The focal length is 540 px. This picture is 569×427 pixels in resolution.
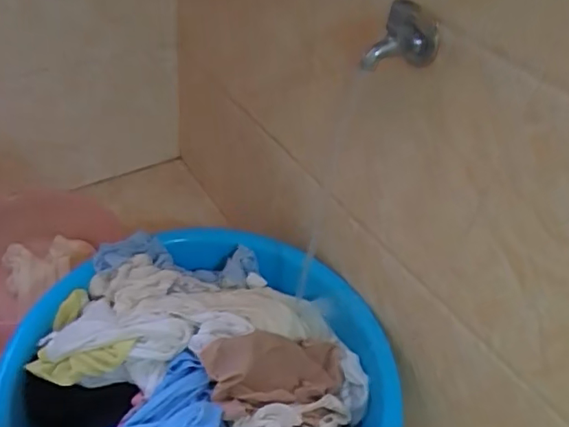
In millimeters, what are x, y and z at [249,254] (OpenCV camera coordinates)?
(-54, 64, 838)

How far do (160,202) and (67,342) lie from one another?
508mm

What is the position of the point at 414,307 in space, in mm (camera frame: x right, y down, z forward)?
(166, 119, 689)

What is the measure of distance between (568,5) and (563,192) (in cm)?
15.2

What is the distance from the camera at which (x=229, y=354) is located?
64.8 cm

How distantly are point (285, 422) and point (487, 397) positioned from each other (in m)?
0.240

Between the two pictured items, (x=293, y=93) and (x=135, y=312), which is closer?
(x=135, y=312)

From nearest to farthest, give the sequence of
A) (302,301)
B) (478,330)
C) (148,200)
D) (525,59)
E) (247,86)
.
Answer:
1. (525,59)
2. (478,330)
3. (302,301)
4. (247,86)
5. (148,200)

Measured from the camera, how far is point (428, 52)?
0.543 meters

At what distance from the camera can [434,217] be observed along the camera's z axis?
2.031 feet

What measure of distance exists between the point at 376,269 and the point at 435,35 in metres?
0.342

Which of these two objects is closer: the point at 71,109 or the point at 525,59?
the point at 525,59

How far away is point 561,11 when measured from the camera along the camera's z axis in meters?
0.418

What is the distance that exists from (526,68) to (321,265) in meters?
0.414

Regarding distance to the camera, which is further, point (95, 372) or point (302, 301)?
point (302, 301)

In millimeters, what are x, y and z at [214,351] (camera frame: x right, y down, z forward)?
(-84, 166, 650)

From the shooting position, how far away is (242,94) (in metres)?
1.053

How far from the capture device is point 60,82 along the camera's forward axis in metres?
0.988

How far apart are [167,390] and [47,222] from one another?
18.93 inches

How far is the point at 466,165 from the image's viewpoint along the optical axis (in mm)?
558

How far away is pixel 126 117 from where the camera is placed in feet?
3.771

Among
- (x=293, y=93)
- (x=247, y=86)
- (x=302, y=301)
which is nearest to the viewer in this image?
(x=302, y=301)

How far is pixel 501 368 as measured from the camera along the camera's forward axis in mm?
608
